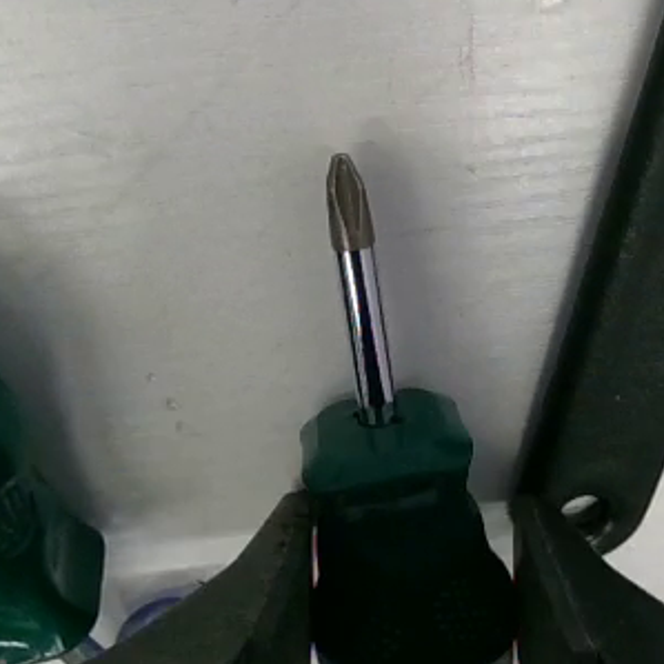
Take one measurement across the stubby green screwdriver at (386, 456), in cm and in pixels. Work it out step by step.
Real size: about 2.4 cm
Edges: (304, 462), (472, 451)
Size in pixels = sqrt((472 - 304)^2 + (462 - 451)^2) = 168 px
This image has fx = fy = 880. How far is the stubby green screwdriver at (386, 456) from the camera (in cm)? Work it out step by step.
Depth = focal length * real size / size in pixels = 880 * 2.4 / 168 = 12.6 cm
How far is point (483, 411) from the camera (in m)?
0.144
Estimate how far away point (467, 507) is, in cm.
12.6
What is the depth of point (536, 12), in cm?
11.1
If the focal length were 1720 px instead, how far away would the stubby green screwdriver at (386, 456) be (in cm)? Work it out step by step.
Depth = focal length * real size / size in pixels = 1720 * 2.4 / 168 = 24.6 cm
